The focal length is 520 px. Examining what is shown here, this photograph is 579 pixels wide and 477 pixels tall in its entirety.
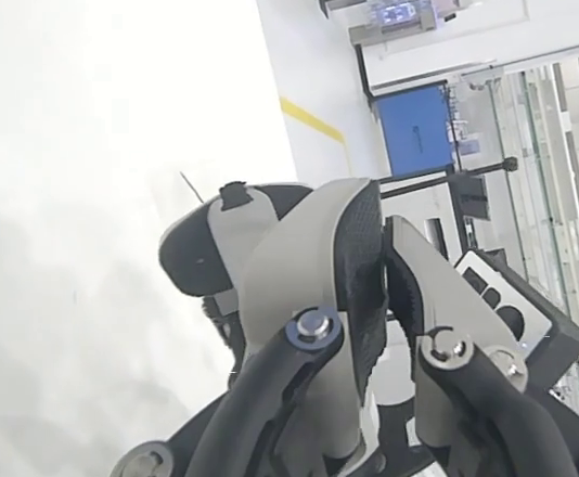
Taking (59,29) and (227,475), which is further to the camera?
(59,29)

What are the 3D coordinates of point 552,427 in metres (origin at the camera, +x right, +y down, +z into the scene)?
(0.038, 0.028, 0.070)

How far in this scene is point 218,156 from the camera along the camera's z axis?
1.649 feet

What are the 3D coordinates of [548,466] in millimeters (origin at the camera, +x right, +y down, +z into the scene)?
(35, 31, 65)

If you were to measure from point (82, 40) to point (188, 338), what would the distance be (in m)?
0.215

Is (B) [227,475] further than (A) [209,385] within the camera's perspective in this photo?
No

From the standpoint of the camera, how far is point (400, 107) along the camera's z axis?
158.03 inches

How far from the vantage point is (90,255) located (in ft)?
1.029

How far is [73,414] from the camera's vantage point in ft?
0.914

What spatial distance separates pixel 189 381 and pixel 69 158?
17.3 centimetres

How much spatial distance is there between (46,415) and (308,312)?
219mm

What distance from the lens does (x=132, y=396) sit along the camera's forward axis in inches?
12.75

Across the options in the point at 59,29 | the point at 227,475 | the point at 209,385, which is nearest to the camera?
the point at 227,475

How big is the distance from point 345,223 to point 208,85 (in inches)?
17.12

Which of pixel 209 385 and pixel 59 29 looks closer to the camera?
pixel 59 29

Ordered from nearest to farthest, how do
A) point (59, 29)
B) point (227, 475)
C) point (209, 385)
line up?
point (227, 475), point (59, 29), point (209, 385)

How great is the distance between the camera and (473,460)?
8.1 cm

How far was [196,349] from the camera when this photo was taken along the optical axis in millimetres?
402

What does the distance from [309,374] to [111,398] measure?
251 millimetres

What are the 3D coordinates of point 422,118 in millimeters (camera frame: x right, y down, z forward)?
(1081, -974, 3982)

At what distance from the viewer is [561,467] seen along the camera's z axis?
6.5 centimetres

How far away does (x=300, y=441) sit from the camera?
0.092 metres

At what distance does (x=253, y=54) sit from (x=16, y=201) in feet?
1.432
